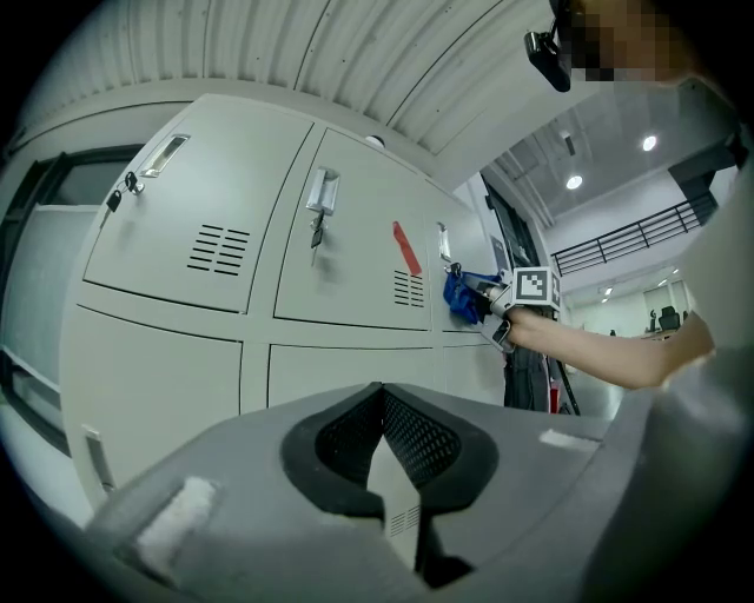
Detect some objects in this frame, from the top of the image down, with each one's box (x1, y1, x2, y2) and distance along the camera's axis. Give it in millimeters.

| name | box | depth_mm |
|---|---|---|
| grey metal locker | [276, 131, 431, 330] | 263 |
| grey metal locker | [422, 181, 496, 332] | 451 |
| red strip | [393, 221, 422, 276] | 329 |
| white fiducial marker cube | [512, 266, 561, 312] | 238 |
| grey metal locker | [269, 345, 435, 406] | 187 |
| grey metal locker | [443, 345, 505, 406] | 360 |

